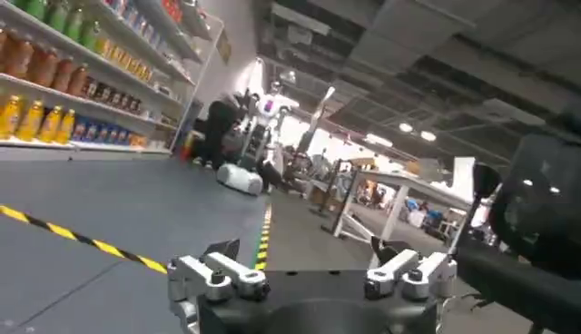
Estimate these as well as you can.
### Am I right that pixel (91,271) is closer to the camera than pixel (302,269), or not? Return a boolean.
true

### Am I right that pixel (55,319) is closer to the camera than pixel (1,149), or not? Return a boolean.
true

### Am I right that pixel (201,246) is closer to the camera than pixel (43,275), or not? Return a boolean.
false

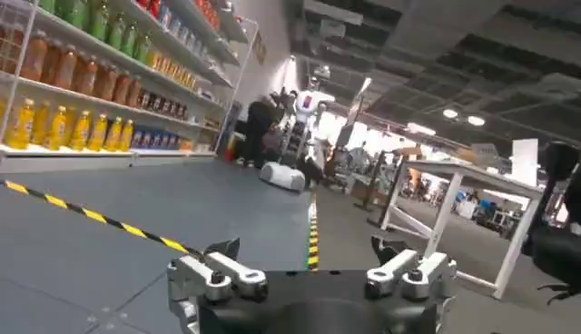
### Am I right that pixel (118,237) is closer to the camera than pixel (303,269), or not? Return a boolean.
true

### Am I right that pixel (110,134) is closer to the camera than pixel (145,292), or not? Return a boolean.
false

### Am I right that pixel (556,175) is closer to the camera than pixel (129,246), or not? Return a boolean.
true

